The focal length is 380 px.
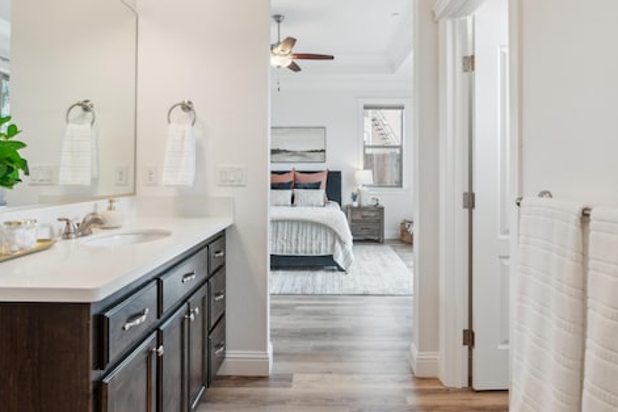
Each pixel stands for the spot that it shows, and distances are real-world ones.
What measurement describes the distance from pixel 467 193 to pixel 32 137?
209 cm

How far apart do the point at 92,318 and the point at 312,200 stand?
4879mm

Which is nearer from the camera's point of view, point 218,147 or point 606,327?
point 606,327

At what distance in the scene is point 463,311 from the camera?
2.16 m

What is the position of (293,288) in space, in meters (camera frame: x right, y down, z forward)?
(-0.15, 0.82, 3.98)

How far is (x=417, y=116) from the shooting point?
225cm

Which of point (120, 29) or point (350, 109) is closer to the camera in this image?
point (120, 29)

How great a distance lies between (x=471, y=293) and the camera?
2144 mm

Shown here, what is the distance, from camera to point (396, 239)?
21.6 ft

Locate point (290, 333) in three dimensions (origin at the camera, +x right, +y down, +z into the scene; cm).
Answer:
(-13, 93, 292)

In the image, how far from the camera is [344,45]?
5.28 metres

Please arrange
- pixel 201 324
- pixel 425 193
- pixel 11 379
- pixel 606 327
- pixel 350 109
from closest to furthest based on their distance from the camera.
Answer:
pixel 606 327 < pixel 11 379 < pixel 201 324 < pixel 425 193 < pixel 350 109

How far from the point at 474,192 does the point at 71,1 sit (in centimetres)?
225

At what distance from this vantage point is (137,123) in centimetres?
232

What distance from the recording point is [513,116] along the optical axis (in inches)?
53.2

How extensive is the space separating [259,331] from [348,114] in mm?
4845

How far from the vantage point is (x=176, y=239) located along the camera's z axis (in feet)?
5.38

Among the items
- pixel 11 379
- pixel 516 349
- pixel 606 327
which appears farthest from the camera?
pixel 516 349

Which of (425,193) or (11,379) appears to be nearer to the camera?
(11,379)

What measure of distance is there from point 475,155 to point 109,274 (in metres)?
1.83

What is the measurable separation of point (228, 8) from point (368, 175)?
4.40 m

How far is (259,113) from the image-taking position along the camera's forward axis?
227cm

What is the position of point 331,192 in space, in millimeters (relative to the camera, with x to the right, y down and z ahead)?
(383, -246, 6432)
